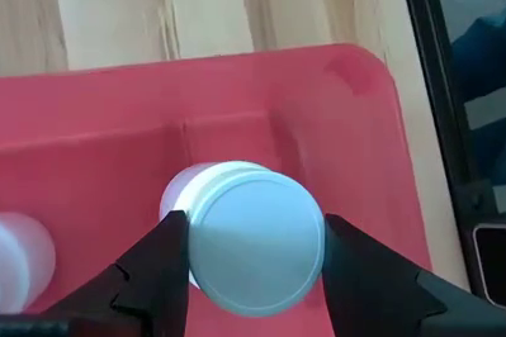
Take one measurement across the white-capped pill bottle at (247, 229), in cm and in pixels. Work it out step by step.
Physical size ≈ 4.3 cm
Endpoints: (216, 163), (285, 310)
Size in pixels = sqrt((285 - 216)^2 + (310 - 163)^2) = 162 px
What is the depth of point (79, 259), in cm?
17.7
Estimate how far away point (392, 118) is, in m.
0.143
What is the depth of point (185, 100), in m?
0.178
